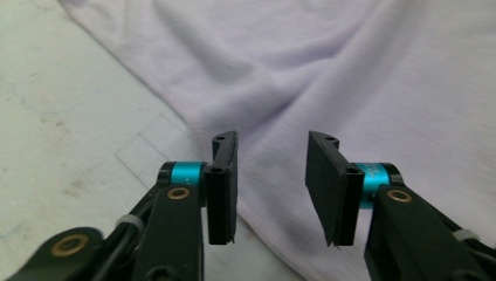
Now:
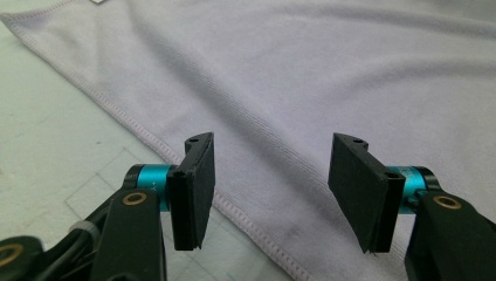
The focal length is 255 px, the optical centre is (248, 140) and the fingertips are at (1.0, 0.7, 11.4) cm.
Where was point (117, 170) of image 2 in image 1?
[155, 131]
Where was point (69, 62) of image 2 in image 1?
[103, 30]
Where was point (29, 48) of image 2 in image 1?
[76, 21]
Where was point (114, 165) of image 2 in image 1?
[152, 128]
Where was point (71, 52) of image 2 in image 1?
[105, 22]
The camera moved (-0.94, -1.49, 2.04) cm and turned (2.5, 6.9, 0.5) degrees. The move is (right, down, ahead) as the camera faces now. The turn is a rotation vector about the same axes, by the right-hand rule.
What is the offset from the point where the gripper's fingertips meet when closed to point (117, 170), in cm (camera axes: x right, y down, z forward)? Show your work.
Match in image 1: (155, 131)
Lens distortion: small
Corrected for the turn = (155, 131) rotated by (-2.5, -6.9, -0.5) degrees = (118, 143)
Shift in y = 143 - 170 = -27 px
Pixels from centre = 143 - 140 = 3 px
Depth = (focal length * move down - pixels from centre * move ahead) / shift = (255 * (-1.49) - 3 * 2.04) / (-27) = (-379.95 - 6.12) / (-27) = -386.07 / (-27) = 14.3 cm
Right of the camera = (x - centre x) * depth / focal length = (117 - 248) * 14.3 / 255 = -7.3 cm
Down from the camera = (y - centre y) * depth / focal length = (170 - 140) * 14.3 / 255 = 1.7 cm
From the fingertips = (right, down, depth) - fingertips = (-7.3, 1.7, 14.3) - (1.0, 0.7, 11.4) = (-8.3, 1.0, 2.9) cm
Would closing now pinch that exact spot? no
